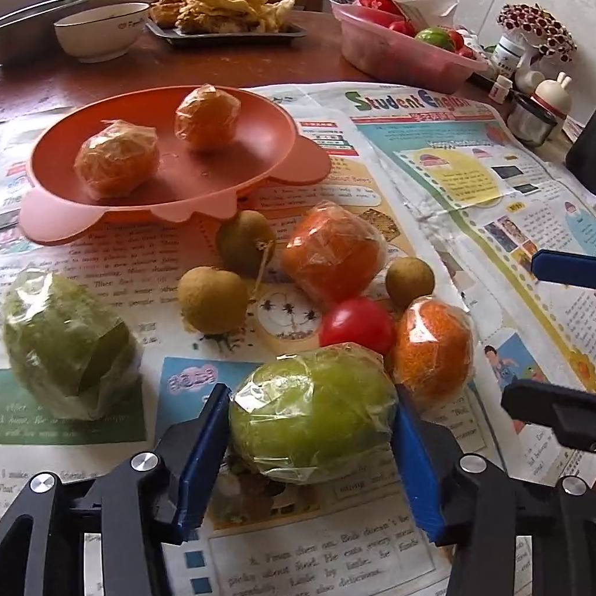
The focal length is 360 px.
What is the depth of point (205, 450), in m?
0.085
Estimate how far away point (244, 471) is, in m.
0.115
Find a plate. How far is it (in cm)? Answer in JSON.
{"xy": [167, 163], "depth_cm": 19.2}
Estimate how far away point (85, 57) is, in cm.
27.0
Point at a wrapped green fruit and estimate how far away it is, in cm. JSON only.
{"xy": [312, 412], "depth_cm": 9.4}
